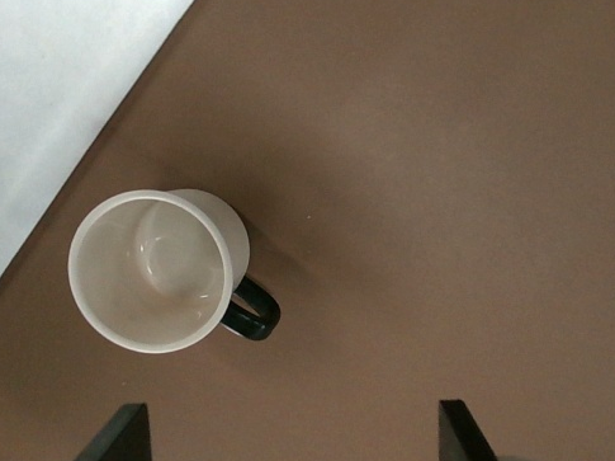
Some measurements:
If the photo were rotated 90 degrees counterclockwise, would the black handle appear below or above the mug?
above
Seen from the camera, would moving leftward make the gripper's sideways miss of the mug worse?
no
